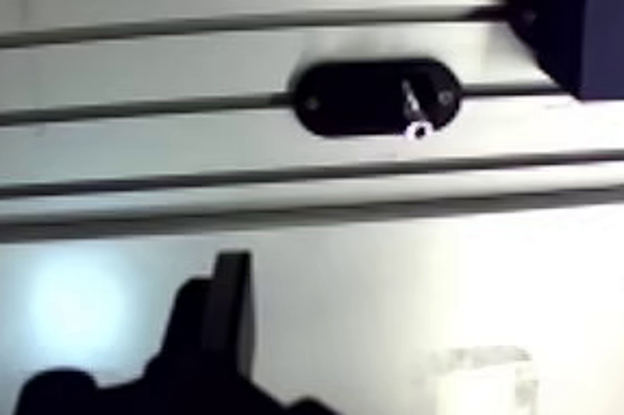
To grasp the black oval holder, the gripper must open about 4.6 centimetres.
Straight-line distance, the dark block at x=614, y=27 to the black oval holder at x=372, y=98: 14.9 centimetres.
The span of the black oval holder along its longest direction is 10.6 centimetres.
